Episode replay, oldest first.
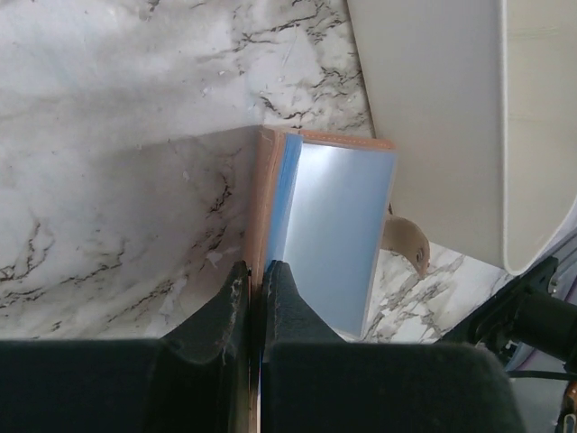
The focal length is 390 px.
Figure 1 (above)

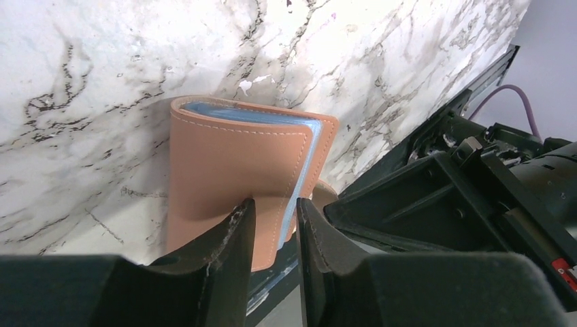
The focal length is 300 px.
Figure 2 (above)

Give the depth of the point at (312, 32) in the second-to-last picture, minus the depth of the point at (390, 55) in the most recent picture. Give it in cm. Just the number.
-5.7
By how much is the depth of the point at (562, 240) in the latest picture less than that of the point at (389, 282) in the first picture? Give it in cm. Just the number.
14.7
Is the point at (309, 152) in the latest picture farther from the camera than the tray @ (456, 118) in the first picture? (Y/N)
N
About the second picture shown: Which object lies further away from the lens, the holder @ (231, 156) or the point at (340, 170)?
point at (340, 170)
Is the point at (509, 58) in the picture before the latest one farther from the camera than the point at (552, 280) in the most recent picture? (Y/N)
Y
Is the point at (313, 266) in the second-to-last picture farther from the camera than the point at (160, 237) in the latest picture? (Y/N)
Y
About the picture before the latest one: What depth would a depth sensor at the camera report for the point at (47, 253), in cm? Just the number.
14.4
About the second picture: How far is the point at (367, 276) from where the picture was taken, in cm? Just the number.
3.5
